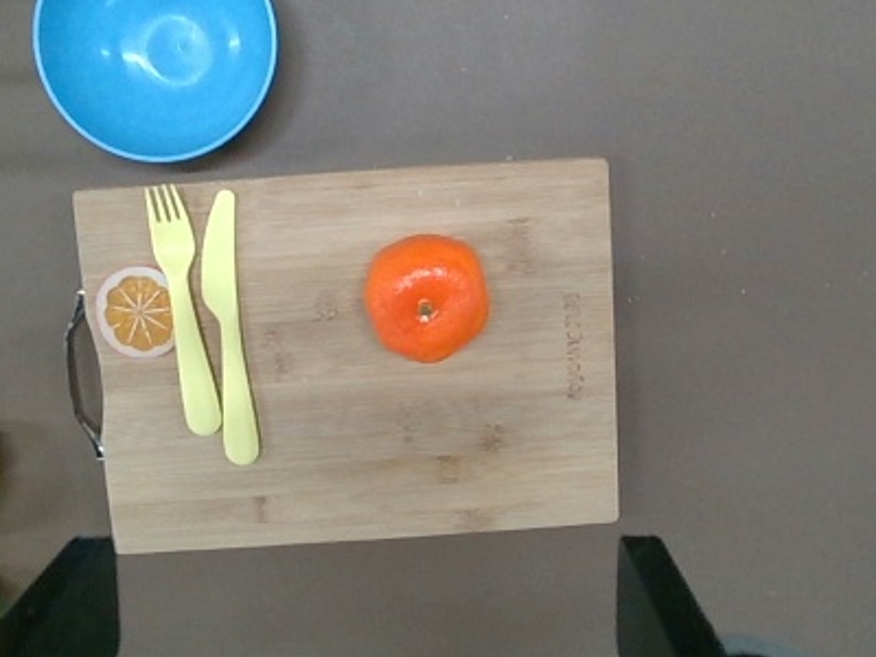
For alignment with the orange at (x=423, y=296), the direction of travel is right.
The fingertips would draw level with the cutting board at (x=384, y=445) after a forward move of 371 millimeters.
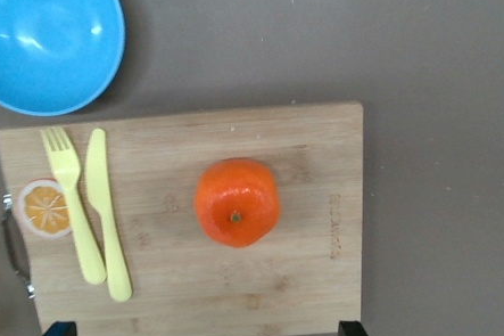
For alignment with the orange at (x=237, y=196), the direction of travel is right.
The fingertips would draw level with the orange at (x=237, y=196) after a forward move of 192 millimeters.
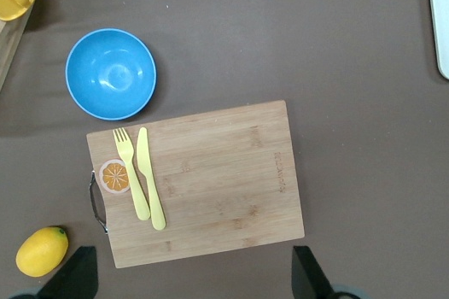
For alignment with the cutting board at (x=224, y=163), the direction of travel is right.
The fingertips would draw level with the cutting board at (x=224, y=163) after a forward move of 382 millimeters.
